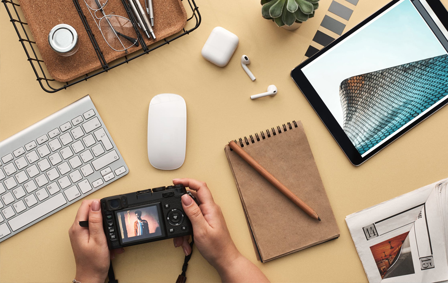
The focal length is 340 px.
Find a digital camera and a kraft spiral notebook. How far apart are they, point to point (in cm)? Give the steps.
Digital camera: pixel (144, 216), depth ≈ 46.0 cm
Kraft spiral notebook: pixel (270, 203), depth ≈ 51.0 cm
Gap in the image plane ≈ 17.9 cm
Depth gap = 51.0 − 46.0 = 5.0 cm
Total distance = √(gap in the image plane² + depth gap²) = √(17.9² + 5.0²) = 18.6 cm
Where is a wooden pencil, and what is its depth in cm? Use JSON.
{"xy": [273, 180], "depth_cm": 49.9}
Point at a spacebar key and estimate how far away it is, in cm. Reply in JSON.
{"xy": [37, 211], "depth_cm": 49.9}
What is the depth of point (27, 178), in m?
0.50
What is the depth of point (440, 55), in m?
0.49
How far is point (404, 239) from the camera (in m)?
0.51
